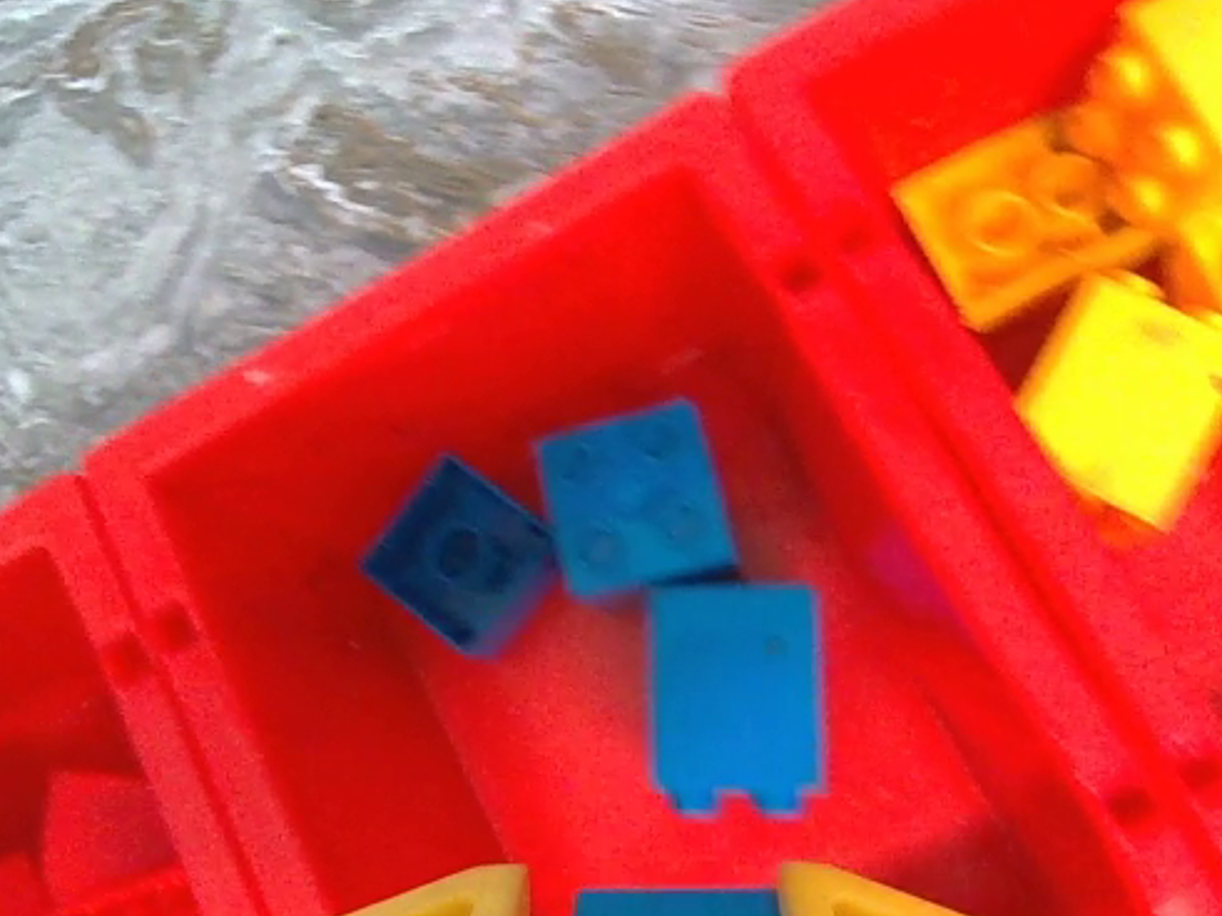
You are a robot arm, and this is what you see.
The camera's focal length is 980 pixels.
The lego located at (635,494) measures 3.2 cm across.
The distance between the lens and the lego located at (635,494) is 18.2 cm.
